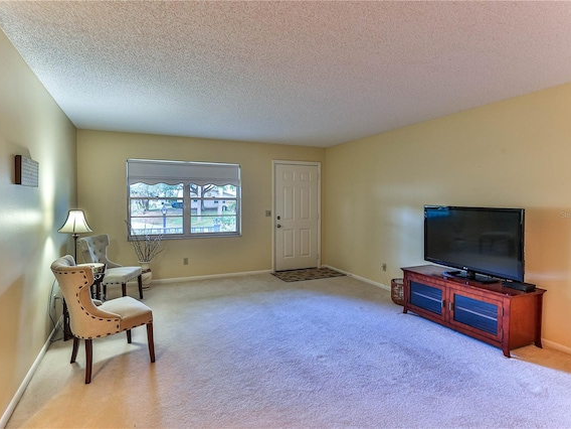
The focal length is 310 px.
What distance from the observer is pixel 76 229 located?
3.30 m

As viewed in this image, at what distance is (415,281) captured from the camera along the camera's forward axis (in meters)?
3.76

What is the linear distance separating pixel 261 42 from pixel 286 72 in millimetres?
512

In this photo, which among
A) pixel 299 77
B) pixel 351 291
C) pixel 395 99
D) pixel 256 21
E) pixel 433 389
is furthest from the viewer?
pixel 351 291

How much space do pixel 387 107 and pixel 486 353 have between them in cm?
263

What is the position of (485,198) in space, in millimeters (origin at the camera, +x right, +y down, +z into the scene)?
(2192, -172, 3520)

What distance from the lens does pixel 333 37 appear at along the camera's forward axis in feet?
6.76

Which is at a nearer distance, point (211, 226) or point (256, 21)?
point (256, 21)

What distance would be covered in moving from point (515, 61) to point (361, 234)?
336 cm

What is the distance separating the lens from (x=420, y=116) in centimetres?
395

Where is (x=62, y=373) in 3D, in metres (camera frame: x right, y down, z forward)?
(-1.76, 1.25, 2.40)

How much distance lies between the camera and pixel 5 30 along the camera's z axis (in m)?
1.92

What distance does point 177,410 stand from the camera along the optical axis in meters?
2.01

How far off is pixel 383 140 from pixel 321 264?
2777 mm

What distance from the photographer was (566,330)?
9.49ft

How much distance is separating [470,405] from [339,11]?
2.61m

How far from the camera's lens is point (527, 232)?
3.15 m

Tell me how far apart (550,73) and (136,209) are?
524 centimetres

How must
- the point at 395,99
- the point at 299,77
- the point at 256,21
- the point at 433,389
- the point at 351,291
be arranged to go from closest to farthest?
the point at 256,21, the point at 433,389, the point at 299,77, the point at 395,99, the point at 351,291

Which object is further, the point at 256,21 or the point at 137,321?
the point at 137,321

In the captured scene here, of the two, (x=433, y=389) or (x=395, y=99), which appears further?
(x=395, y=99)

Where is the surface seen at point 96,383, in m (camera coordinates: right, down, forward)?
(-1.42, 1.26, 2.28)

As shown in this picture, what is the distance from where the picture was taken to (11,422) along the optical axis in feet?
6.12
